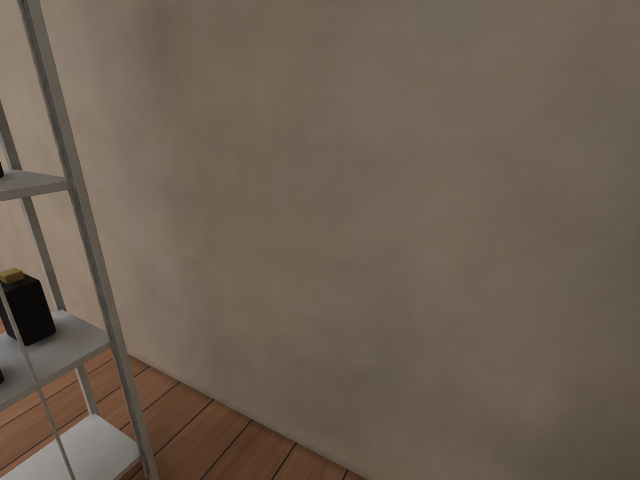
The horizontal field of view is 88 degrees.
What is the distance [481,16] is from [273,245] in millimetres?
885

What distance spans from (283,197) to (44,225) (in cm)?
187.5

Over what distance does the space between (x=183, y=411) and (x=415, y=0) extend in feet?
6.356

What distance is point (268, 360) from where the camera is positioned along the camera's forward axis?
4.755 feet

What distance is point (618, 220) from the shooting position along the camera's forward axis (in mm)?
724

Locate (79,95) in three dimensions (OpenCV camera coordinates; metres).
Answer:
(-1.087, -0.653, 1.503)

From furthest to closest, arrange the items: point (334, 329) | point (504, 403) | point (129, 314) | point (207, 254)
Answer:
point (129, 314)
point (207, 254)
point (334, 329)
point (504, 403)

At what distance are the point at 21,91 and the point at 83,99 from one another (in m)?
0.555

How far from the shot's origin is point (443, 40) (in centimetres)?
77.4

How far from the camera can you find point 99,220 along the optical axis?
5.768ft

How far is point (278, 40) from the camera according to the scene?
0.968m

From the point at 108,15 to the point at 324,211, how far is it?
1132 millimetres

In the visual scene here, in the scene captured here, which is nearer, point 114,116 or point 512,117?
point 512,117

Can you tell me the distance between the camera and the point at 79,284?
211.9cm

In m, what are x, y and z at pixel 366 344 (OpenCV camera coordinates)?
(0.163, 0.366, 1.163)

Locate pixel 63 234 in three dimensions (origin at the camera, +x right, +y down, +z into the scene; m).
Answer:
(-1.549, -0.033, 2.007)

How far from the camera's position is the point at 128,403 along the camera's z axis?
1160 millimetres

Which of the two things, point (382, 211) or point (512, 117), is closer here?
point (512, 117)

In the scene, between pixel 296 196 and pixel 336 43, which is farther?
pixel 296 196

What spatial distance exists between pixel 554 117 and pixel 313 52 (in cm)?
62.3

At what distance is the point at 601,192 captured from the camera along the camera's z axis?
2.372 feet

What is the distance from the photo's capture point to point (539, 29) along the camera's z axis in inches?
27.10

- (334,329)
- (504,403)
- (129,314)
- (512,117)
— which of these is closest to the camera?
(512,117)
